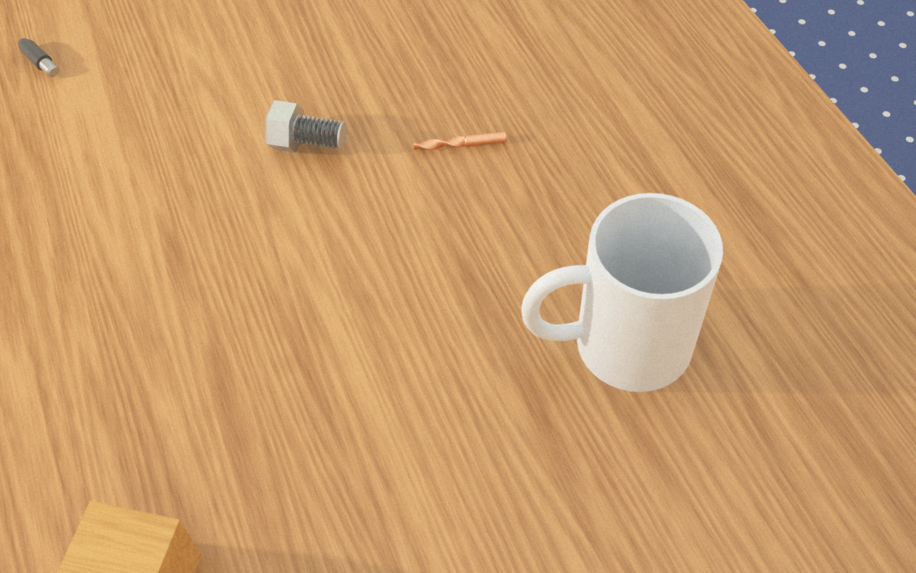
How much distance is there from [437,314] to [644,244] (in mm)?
136

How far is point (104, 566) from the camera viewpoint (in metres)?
0.511

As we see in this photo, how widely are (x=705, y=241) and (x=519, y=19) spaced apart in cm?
30.9

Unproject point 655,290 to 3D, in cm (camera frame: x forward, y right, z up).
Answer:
(63.9, 12.3, -0.2)

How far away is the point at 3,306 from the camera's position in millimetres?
661

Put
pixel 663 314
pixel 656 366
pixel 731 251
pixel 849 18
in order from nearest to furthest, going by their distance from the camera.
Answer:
pixel 663 314
pixel 656 366
pixel 731 251
pixel 849 18

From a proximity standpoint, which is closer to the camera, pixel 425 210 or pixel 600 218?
pixel 600 218

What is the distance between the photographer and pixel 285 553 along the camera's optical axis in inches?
22.16

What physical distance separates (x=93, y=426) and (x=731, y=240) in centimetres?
41.6

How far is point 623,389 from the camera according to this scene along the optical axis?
614 mm

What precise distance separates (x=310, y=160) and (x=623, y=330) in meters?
0.276

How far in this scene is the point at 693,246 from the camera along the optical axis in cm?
58.3

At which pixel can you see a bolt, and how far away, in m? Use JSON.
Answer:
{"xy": [300, 128], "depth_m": 0.712}

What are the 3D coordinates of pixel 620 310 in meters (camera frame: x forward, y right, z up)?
(0.552, 0.087, -0.013)

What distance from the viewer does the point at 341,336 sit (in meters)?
0.641

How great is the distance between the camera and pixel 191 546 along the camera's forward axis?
1.793 feet

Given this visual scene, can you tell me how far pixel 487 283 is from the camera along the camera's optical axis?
66.1 cm

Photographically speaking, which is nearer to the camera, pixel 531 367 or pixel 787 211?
pixel 531 367
